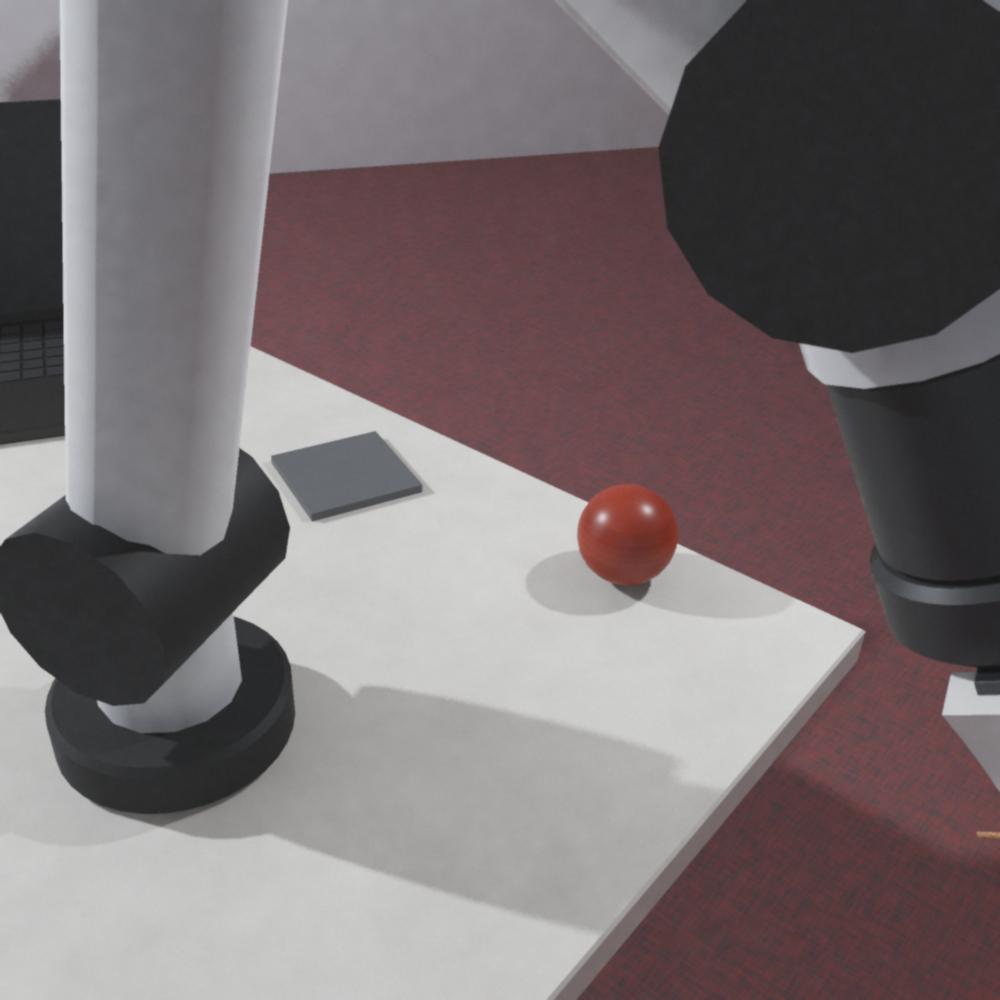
please estimate depth for the tile located at (x=345, y=475)
Measure in cm. Answer in JSON.
Answer: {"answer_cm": 85.9}
From where this photo was taken, how far away is the ball located at (x=627, y=534), in cm? Answer in JSON.
Answer: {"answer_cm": 72.5}
In this image, which is closer: the spot at (x=319, y=132) or the spot at (x=975, y=752)? Answer in JSON.
Answer: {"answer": "spot at (x=975, y=752)"}
Which is closer: the spot at (x=333, y=71), the spot at (x=221, y=563)? Answer in JSON.
Answer: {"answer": "spot at (x=221, y=563)"}
Compute the depth of the spot at (x=205, y=653) in camera coordinates. Measure in cm. Answer in JSON.
Answer: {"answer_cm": 58.1}
Give me the range from the camera to the spot at (x=21, y=641). Measure in cm. Answer in JSON.
Answer: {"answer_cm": 56.0}
